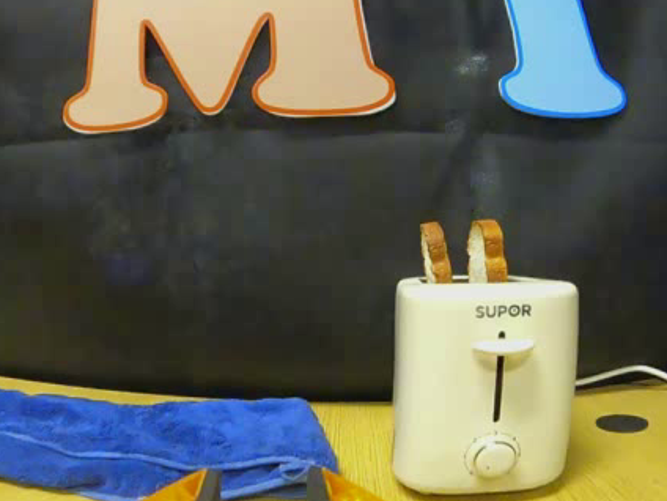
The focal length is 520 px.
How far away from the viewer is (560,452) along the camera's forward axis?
1.035 feet

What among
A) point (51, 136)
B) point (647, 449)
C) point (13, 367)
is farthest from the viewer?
point (13, 367)

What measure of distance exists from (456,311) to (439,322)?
1.5cm

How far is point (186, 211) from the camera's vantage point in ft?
1.80

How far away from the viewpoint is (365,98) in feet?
1.77

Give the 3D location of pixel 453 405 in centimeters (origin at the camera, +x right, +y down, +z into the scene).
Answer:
(8.4, 11.8, 32.1)

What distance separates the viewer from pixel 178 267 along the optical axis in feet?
1.84

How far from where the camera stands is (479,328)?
317 mm

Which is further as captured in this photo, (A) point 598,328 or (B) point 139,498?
(A) point 598,328

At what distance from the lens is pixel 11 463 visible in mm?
298

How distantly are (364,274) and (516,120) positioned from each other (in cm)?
27.0

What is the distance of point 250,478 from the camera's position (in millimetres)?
322

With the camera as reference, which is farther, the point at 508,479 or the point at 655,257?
the point at 655,257

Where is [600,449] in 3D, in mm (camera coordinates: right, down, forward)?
(252, 202, 385)

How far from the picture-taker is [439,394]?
12.82 inches

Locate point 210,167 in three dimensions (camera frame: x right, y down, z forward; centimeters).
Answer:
(-13.6, -10.5, 54.2)

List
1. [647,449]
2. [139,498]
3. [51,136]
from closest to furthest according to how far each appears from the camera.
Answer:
1. [139,498]
2. [647,449]
3. [51,136]

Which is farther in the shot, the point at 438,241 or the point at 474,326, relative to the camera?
the point at 438,241

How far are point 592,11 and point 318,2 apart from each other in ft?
1.18

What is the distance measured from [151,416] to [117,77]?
0.42m

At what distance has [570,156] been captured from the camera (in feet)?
1.77

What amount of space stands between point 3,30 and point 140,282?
1.458ft

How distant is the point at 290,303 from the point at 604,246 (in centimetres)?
38.0
